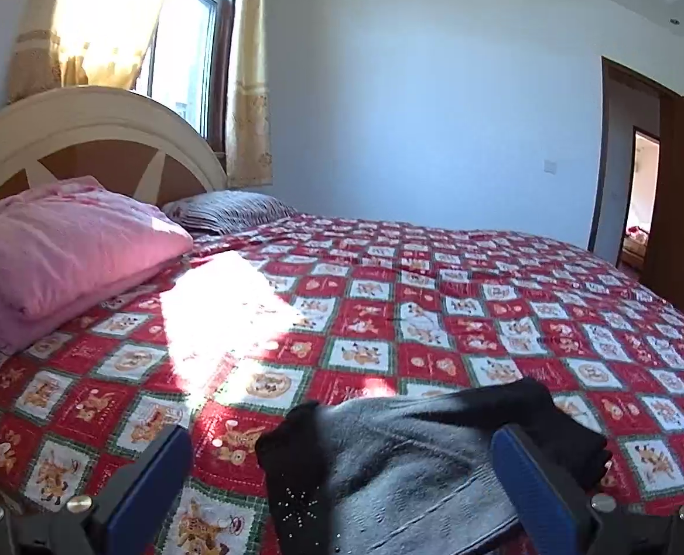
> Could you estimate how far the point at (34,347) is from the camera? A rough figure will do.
~40 centimeters
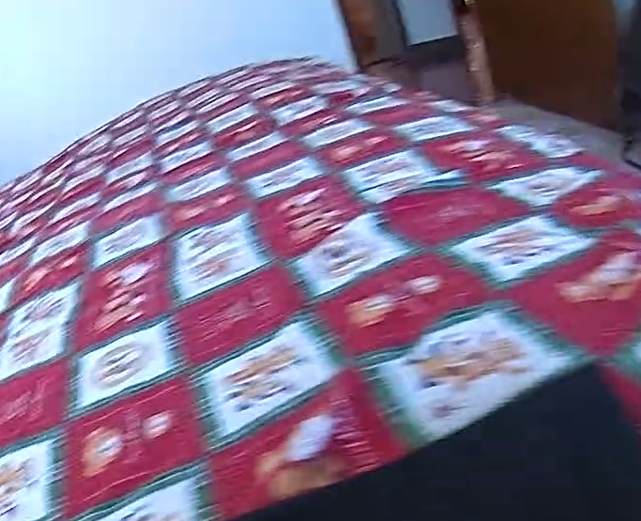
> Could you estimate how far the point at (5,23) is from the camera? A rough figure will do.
~198 centimeters
